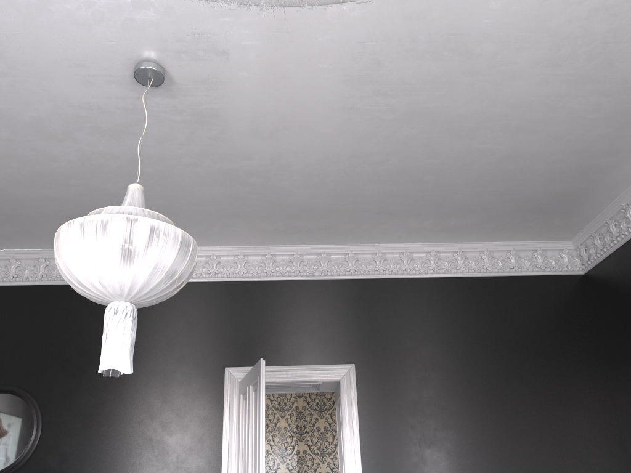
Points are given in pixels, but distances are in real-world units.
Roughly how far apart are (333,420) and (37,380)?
983cm

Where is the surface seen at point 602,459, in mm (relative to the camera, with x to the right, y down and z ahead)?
(2944, 2181, 5608)

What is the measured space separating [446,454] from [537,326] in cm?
180

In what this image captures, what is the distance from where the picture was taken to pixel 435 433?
223 inches

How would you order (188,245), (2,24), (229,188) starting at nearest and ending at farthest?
(188,245)
(2,24)
(229,188)

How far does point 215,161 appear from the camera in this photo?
186 inches

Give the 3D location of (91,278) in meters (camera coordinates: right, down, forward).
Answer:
(-1.16, 0.16, 2.83)

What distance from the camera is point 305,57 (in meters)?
3.65

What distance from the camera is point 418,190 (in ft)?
17.4

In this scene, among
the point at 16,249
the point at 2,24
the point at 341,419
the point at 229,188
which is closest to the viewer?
the point at 2,24

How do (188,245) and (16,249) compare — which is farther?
(16,249)

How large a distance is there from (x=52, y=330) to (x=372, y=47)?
4581 mm

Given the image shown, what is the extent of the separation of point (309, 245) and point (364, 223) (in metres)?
0.78

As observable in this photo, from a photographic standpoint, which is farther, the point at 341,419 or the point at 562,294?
the point at 562,294

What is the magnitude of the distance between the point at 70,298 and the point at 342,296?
305 cm

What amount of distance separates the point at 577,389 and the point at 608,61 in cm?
362

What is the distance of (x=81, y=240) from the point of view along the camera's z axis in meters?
2.78

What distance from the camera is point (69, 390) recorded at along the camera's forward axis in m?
5.69

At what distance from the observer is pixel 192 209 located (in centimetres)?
547

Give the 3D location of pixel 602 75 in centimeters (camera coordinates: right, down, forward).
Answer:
(206, -123, 391)

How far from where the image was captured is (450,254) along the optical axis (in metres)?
6.46

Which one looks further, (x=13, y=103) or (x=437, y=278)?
(x=437, y=278)

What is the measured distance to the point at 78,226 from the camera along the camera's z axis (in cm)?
280
